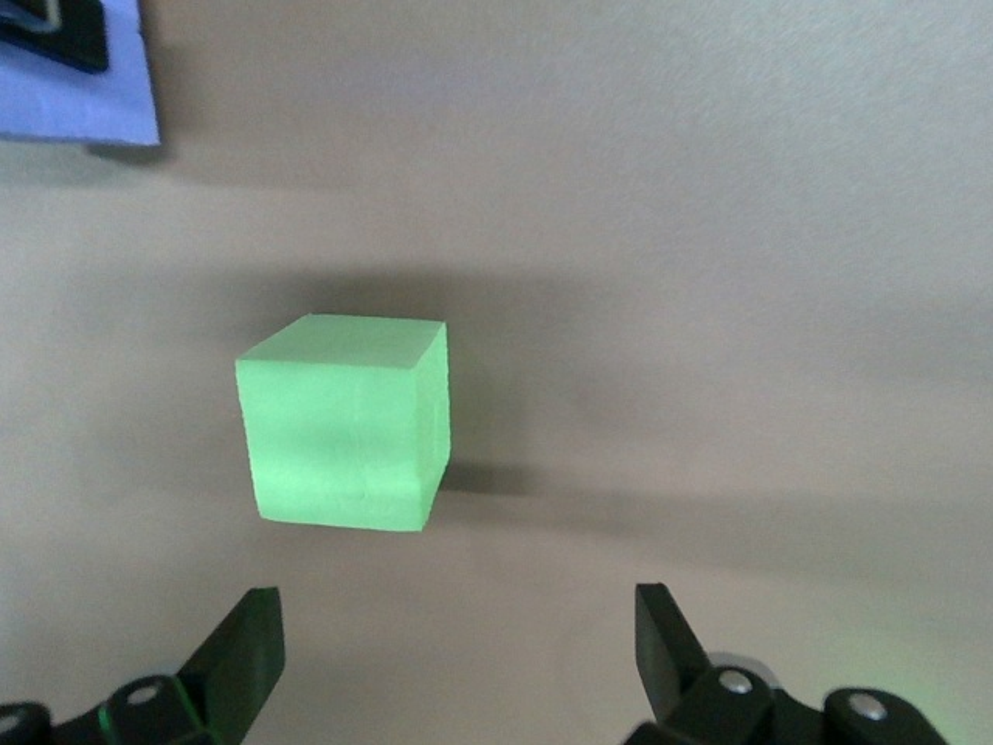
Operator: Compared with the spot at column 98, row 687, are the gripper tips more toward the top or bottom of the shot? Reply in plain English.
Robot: The gripper tips are nearer the top of the shot than the spot at column 98, row 687.
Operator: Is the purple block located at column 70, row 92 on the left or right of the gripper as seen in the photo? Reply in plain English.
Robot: Horizontally, the purple block located at column 70, row 92 is offset from the gripper to the left.
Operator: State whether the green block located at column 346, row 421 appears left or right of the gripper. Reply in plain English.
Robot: From the hand's current position, the green block located at column 346, row 421 is to the left.
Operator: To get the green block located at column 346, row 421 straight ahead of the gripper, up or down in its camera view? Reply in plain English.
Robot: To line up on the green block located at column 346, row 421, the camera view shows the gripper should go up.
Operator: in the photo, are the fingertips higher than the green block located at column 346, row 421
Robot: No.
